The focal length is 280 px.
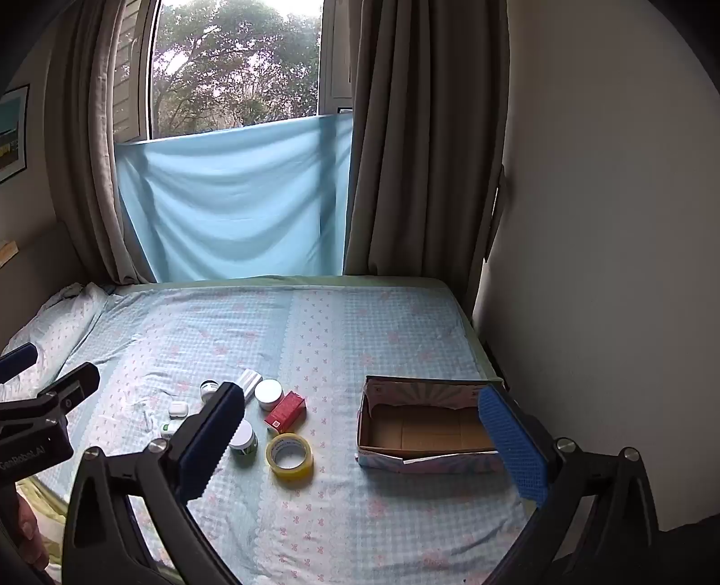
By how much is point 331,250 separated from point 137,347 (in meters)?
0.934

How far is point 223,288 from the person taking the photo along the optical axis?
0.989 metres

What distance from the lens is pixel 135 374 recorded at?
627mm

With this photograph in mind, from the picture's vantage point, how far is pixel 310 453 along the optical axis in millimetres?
485

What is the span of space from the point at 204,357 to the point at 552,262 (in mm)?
1053

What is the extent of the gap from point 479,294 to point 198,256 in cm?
134.9

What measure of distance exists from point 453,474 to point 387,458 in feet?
0.538

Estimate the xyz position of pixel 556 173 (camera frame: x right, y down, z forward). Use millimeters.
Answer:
(550, -345, 582)

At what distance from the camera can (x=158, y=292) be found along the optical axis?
0.967 meters

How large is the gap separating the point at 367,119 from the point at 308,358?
0.776 metres

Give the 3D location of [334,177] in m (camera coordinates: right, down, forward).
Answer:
(-0.105, -0.485, 1.099)

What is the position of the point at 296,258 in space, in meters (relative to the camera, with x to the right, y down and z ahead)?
(-0.298, -0.162, 1.290)

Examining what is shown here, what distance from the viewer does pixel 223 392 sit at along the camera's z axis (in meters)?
0.095

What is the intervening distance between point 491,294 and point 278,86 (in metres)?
1.222

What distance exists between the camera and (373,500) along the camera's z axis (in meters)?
0.426

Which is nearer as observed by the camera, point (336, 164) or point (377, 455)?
point (377, 455)

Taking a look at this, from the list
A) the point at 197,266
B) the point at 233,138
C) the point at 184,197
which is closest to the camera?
the point at 233,138

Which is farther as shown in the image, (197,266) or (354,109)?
(197,266)

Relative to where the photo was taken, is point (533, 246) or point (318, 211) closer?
point (533, 246)

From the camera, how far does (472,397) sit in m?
0.572

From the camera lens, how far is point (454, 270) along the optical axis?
111.0cm

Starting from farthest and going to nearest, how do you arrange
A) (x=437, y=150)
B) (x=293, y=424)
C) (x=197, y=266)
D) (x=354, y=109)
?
(x=197, y=266) > (x=437, y=150) > (x=354, y=109) > (x=293, y=424)

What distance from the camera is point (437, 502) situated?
41.2 centimetres
